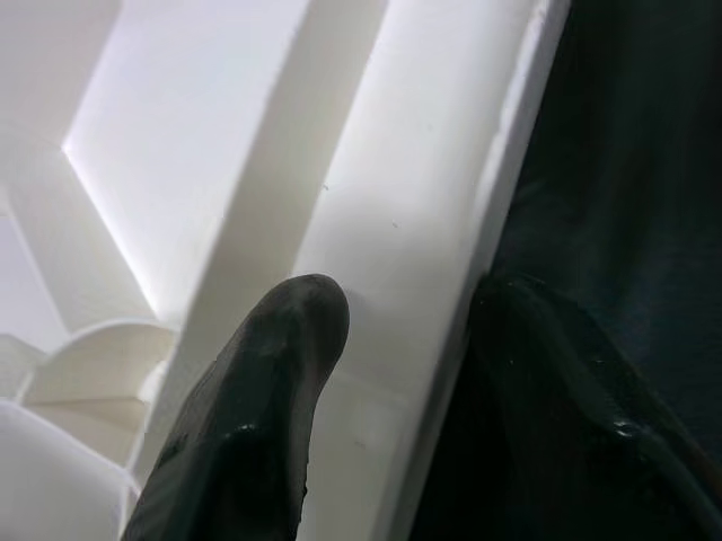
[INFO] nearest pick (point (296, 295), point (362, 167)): Point (296, 295).
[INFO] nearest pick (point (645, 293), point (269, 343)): Point (269, 343).
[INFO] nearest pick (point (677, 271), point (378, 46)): Point (677, 271).
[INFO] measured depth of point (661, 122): 4 inches.
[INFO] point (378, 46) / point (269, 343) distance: 5 inches.
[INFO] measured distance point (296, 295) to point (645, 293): 3 inches.
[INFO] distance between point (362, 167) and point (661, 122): 3 inches.
